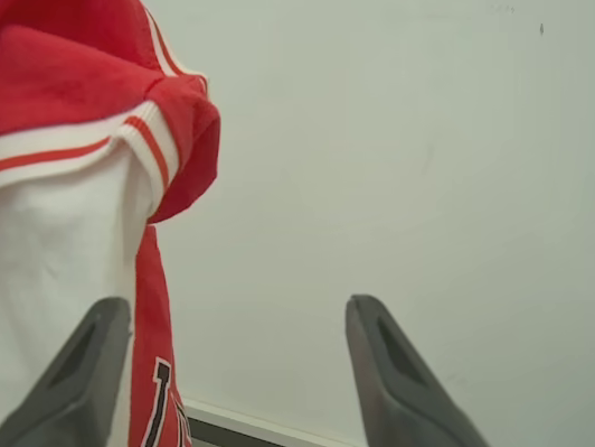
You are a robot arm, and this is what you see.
Input: Tell me the distance between the surface at <516, 298> and the surface at <341, 391>. Give it in inches.
Output: 10.0
Input: Which sits closer to the camera, the surface at <528, 310> or the surface at <88, 225>, in this frame?
Output: surface at <88, 225>
Input: Work out which of the surface at <478, 78> and the surface at <331, 350> is closer to the camera.
Output: surface at <478, 78>
